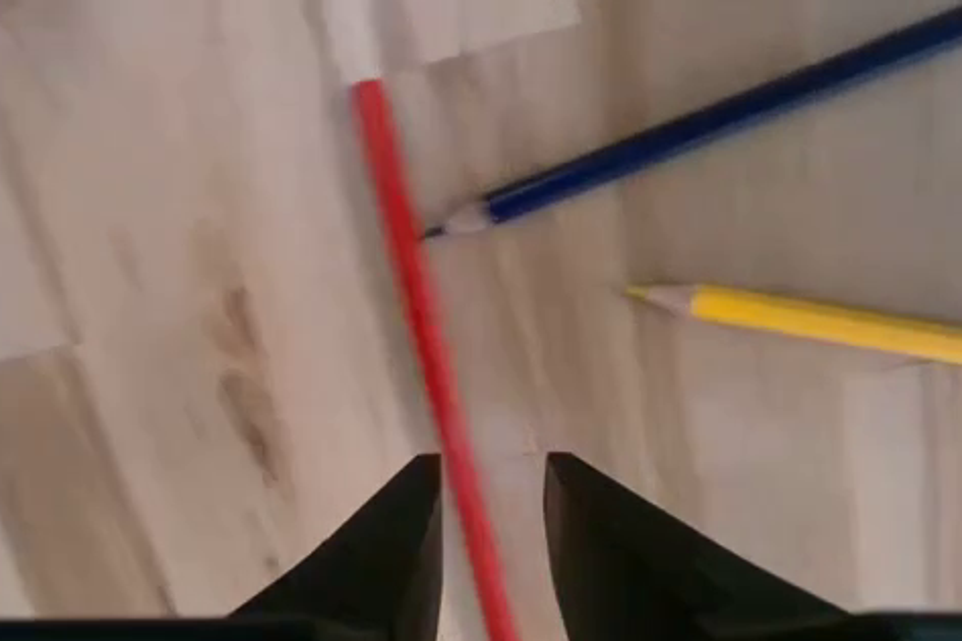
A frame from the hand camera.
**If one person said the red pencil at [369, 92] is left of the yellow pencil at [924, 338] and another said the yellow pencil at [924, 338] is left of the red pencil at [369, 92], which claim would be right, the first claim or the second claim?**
the first claim

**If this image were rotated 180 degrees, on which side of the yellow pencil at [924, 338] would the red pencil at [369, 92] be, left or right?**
right

